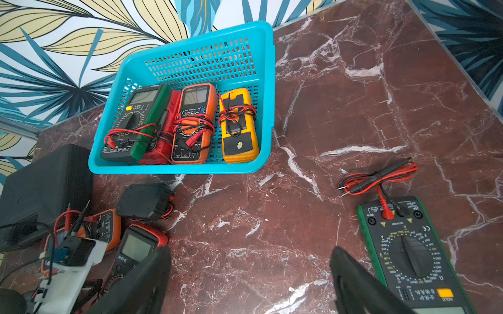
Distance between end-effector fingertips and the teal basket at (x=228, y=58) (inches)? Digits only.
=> 14.8
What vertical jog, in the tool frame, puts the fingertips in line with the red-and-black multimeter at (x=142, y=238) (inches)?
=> down by 7.8
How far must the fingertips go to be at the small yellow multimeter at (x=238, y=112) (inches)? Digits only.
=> 10.9
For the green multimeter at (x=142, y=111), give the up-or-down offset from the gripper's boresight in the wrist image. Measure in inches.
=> up by 0.1
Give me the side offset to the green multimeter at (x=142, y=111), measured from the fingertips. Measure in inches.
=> left by 8.3
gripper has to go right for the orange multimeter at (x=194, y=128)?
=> No
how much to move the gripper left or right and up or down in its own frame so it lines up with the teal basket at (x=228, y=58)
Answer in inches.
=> left by 1.8 and up by 3.6
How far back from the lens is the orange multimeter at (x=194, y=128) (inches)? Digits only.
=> 14.1
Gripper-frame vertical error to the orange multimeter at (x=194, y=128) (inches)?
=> down by 1.0
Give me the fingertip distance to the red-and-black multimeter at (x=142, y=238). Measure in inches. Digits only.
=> 13.1
